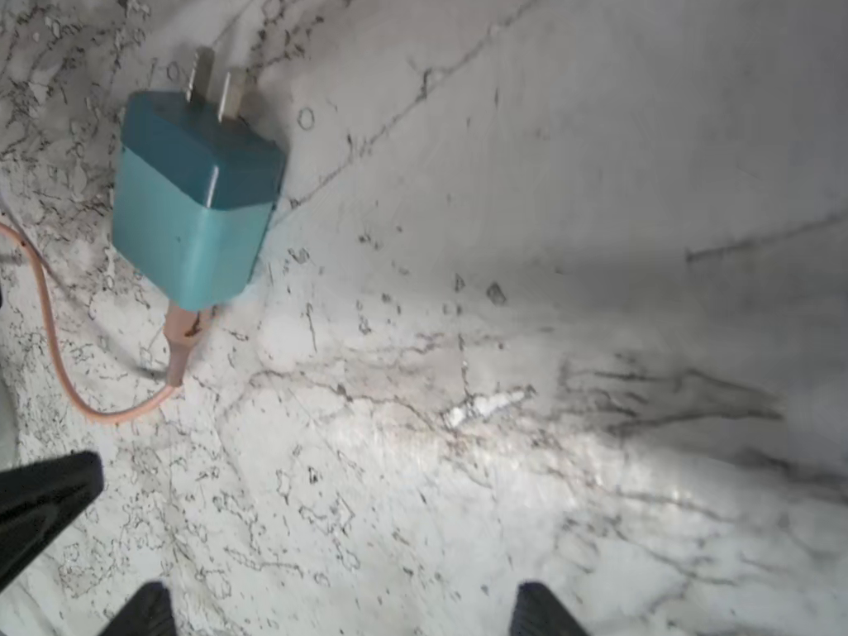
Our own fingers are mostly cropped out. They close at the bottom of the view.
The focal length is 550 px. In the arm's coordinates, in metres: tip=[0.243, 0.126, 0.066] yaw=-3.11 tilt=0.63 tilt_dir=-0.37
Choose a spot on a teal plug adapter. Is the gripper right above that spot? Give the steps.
Teal plug adapter: pixel (202, 169)
Spot straight below the gripper: (474, 471)
Gap right in the picture ≈ -0.065 m
Gap up in the picture ≈ 0.070 m
Picture right, in the arm's axes = (cos(yaw), sin(yaw)) = (cos(-3.11), sin(-3.11)) = (-1.000, -0.032)
Picture up, in the arm's axes = (-sin(yaw), cos(yaw)) = (0.032, -1.000)
Move = gap right · picture right + gap up · picture up = -0.065 · (-1.000, -0.032) + 0.070 · (0.032, -1.000) = (0.067, -0.068) m
Target = tip + move = (0.243, 0.126) + (0.067, -0.068) = (0.310, 0.058) m
Distance to move = √(0.067² + (-0.068)²) = 0.095 m
Lined up (within 0.02 m)? 0.095 ≥ 0.02, so no
